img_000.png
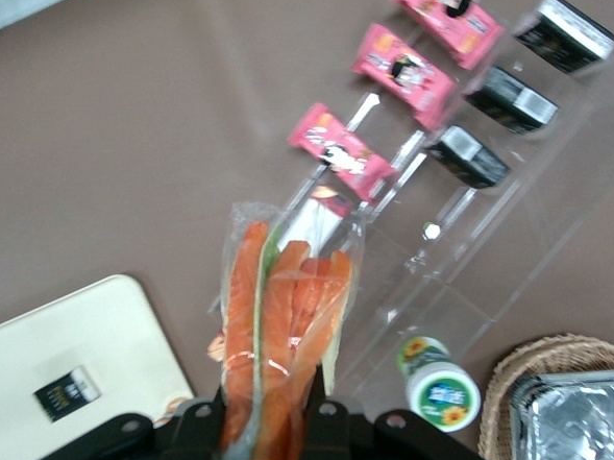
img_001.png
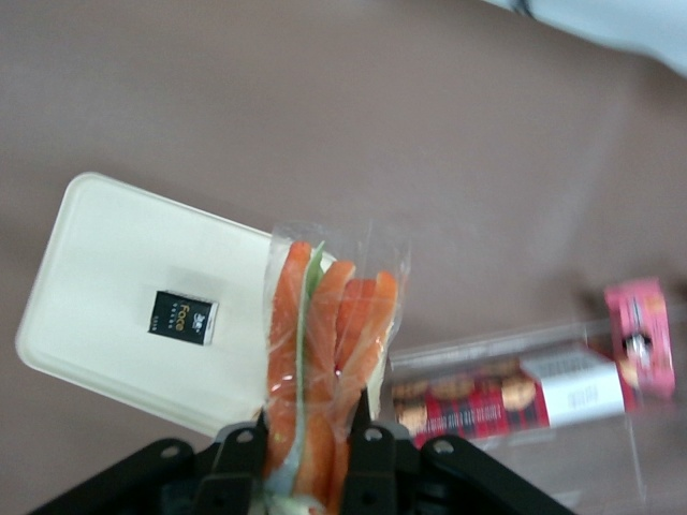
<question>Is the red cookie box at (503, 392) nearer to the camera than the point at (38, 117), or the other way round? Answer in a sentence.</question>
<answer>Between the point at (38, 117) and the red cookie box at (503, 392), the one that comes first in depth is the red cookie box at (503, 392).</answer>
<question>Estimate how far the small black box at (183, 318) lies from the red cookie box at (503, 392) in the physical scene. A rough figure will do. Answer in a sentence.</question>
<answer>In the real scene, the red cookie box at (503, 392) and the small black box at (183, 318) are separated by 38 cm, point to point.</answer>
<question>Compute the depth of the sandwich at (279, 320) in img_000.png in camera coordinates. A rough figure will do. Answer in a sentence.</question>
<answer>The camera is separated from the sandwich at (279, 320) in img_000.png by 13 cm.</answer>
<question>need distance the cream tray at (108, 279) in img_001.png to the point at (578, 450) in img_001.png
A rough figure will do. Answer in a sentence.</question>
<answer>The straight-line distance between the cream tray at (108, 279) in img_001.png and the point at (578, 450) in img_001.png is 64 cm.</answer>
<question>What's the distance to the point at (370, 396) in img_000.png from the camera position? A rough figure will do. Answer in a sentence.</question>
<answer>The point at (370, 396) in img_000.png lies at roughly 57 cm from the camera.</answer>
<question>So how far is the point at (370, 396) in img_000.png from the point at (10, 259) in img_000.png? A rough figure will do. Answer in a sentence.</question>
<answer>Between the point at (370, 396) in img_000.png and the point at (10, 259) in img_000.png, the distance is 57 cm.</answer>
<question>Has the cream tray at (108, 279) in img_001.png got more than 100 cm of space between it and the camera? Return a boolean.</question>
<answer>False</answer>
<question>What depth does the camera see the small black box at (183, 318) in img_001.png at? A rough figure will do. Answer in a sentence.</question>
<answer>The camera is separated from the small black box at (183, 318) in img_001.png by 51 cm.</answer>
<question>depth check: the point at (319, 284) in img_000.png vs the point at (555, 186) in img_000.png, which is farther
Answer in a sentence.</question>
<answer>Out of the point at (319, 284) in img_000.png and the point at (555, 186) in img_000.png, the one further from the camera is the point at (555, 186) in img_000.png.</answer>
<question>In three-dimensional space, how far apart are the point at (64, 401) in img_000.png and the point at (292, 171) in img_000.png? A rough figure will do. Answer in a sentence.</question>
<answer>The actual distance between the point at (64, 401) in img_000.png and the point at (292, 171) in img_000.png is close to 47 cm.</answer>
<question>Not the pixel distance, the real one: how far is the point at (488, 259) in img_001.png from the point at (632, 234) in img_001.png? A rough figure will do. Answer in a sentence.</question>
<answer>The point at (488, 259) in img_001.png and the point at (632, 234) in img_001.png are 18 cm apart.</answer>
